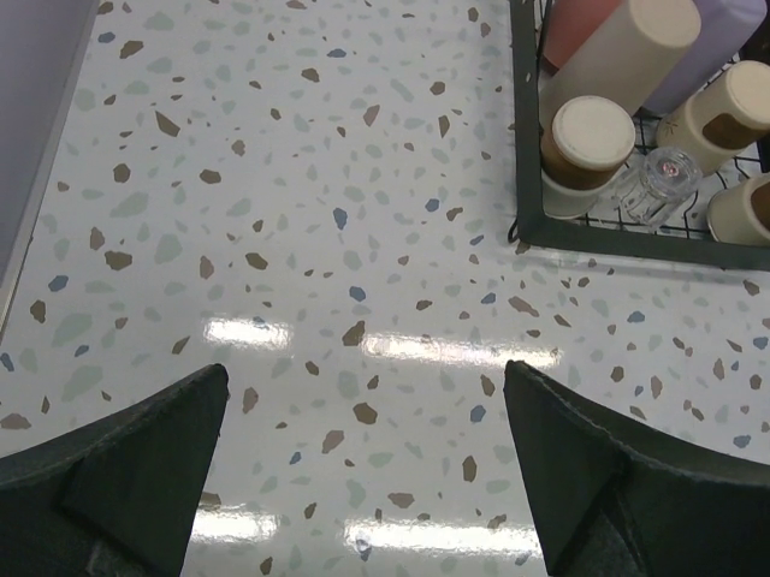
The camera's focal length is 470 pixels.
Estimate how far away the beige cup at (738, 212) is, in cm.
42.9
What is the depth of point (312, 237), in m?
0.423
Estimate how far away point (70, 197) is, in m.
0.401
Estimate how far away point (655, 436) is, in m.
0.086
